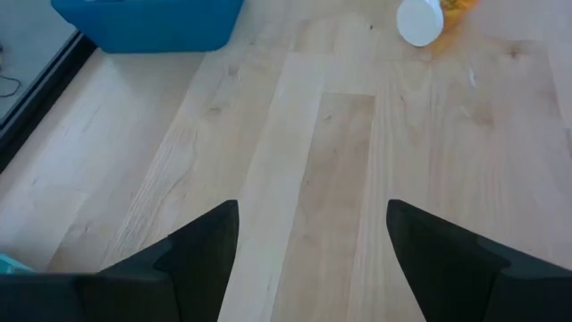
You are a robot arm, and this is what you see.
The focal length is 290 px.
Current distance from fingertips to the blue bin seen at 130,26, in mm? 311 mm
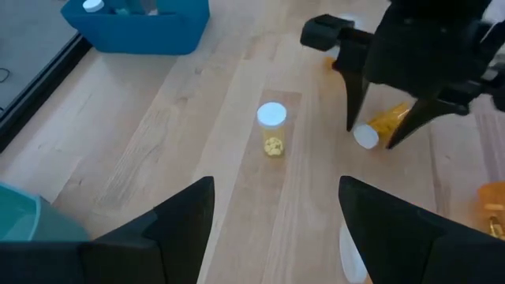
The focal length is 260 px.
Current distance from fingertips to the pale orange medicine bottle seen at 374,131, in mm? 172 mm
